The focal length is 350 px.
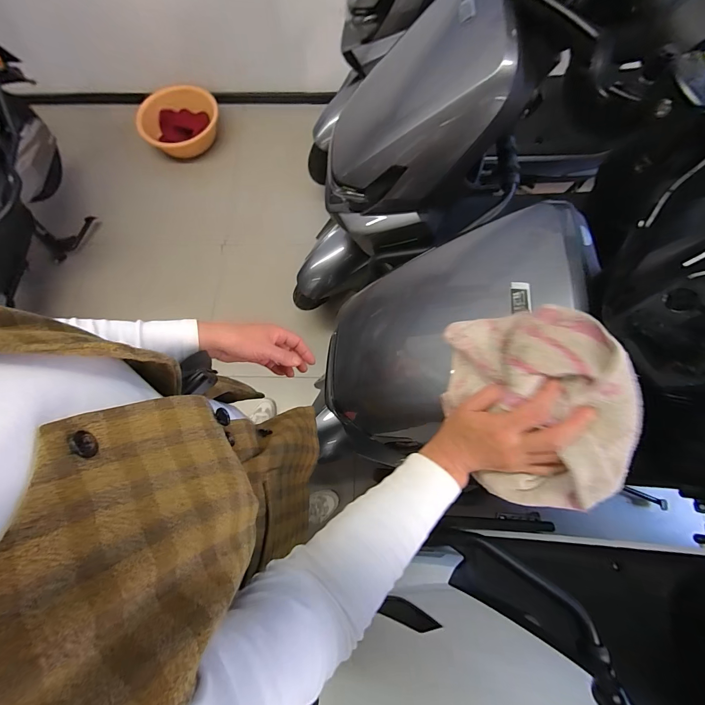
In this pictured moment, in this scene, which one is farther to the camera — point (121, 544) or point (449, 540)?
point (449, 540)

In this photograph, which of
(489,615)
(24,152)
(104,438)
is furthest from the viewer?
(24,152)

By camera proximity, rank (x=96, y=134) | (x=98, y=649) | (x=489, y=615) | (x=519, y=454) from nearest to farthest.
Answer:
1. (x=98, y=649)
2. (x=519, y=454)
3. (x=489, y=615)
4. (x=96, y=134)

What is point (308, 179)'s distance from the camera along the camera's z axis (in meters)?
1.57

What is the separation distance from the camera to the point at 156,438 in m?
0.23

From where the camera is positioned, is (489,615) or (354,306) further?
(354,306)

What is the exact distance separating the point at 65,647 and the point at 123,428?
0.363 feet

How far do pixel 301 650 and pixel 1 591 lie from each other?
0.639 feet

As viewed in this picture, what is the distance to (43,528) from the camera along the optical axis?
0.15m

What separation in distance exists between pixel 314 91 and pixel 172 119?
2.238 ft

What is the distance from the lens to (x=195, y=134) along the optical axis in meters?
1.58

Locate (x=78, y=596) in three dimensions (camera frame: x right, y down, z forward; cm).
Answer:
(-11.6, 10.3, 14.6)

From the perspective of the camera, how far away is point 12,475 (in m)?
0.16

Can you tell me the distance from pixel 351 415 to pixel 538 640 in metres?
0.40

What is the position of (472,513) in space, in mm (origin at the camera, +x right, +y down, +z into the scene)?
(308, 413, 887)

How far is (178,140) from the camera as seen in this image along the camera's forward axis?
1572 mm

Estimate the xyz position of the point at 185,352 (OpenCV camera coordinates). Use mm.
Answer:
(-208, 0, 431)

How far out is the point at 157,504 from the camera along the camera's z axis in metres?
0.20

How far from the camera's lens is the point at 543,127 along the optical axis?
1.23 meters

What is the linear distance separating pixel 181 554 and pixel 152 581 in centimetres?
1.8

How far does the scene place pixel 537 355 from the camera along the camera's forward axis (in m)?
0.34

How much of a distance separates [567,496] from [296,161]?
5.480 ft

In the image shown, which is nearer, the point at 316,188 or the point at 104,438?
the point at 104,438
